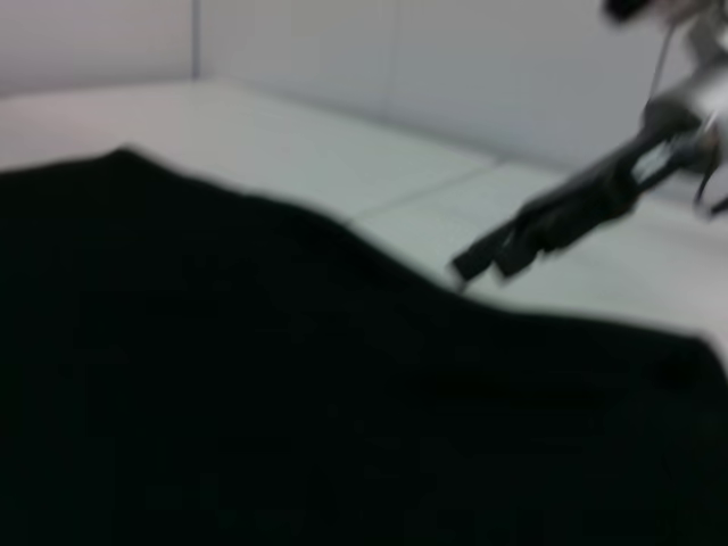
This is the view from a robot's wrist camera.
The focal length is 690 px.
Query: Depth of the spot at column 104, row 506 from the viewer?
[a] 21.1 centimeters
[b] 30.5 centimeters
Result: b
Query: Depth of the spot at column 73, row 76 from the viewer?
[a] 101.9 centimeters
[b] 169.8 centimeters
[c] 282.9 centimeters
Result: a
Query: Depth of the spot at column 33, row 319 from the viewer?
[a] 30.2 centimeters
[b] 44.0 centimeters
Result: b
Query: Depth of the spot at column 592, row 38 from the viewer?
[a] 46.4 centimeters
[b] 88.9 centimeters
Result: b
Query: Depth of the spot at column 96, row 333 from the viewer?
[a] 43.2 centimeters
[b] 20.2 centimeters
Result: a
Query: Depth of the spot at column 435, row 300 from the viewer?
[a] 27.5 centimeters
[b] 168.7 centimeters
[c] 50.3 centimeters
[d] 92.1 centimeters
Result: c
